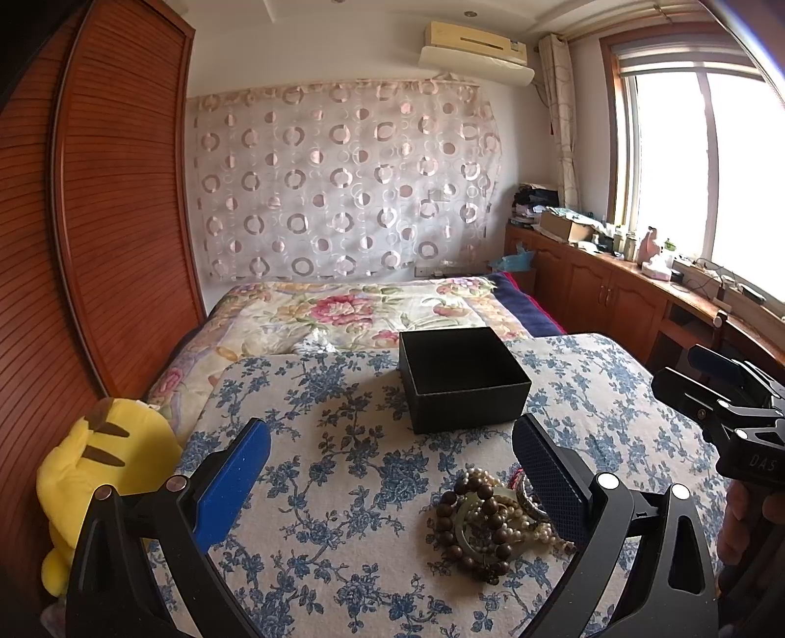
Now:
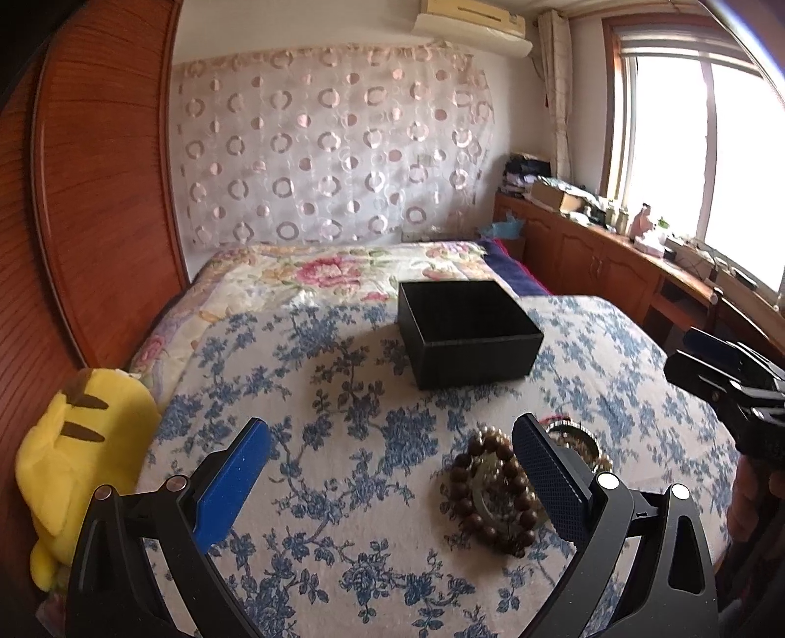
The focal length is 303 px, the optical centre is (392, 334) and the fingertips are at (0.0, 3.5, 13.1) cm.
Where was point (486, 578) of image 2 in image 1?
[463, 601]
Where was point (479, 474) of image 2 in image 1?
[461, 511]
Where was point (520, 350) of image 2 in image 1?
[508, 397]
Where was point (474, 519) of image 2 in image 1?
[455, 550]
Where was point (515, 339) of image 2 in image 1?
[503, 388]
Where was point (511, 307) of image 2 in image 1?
[503, 355]
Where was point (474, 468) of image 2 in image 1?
[458, 505]
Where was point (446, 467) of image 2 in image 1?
[434, 503]
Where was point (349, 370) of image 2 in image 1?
[352, 415]
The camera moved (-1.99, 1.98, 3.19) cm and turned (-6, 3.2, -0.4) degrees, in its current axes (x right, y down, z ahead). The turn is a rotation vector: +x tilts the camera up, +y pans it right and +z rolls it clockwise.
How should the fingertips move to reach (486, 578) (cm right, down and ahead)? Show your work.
Match in image 1: (463, 601)
Lens distortion: too large to triangulate
Depth by eye ≈ 14.3 cm
Right of the camera ≈ 6.2 cm
Down from the camera ≈ 16.0 cm
From the fingertips = (right, down, depth) - fingertips = (6.2, 16.0, 14.3) - (0.0, 3.5, 13.1) = (6.2, 12.5, 1.2) cm
Between the fingers? no
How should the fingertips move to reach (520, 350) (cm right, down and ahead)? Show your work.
Match in image 1: (508, 397)
Lens distortion: small
With the camera's turn undone = (508, 397) rotated by (6, -3.2, 0.4) degrees = (487, 364)
Shift in x = 487 - 520 = -33 px
Pixels from centre = 487 - 392 = 95 px
Depth = (focal length * move right - pixels from centre * move ahead) / shift = (303 * (-1.99) - 95 * 3.19) / (-33) = (-602.97 - 303.05) / (-33) = -906.02 / (-33) = 27.5 cm
Right of the camera ≈ 12.5 cm
Down from the camera ≈ 1.6 cm
From the fingertips = (right, down, depth) - fingertips = (12.5, 1.6, 27.5) - (0.0, 3.5, 13.1) = (12.5, -1.9, 14.4) cm
Between the fingers? no
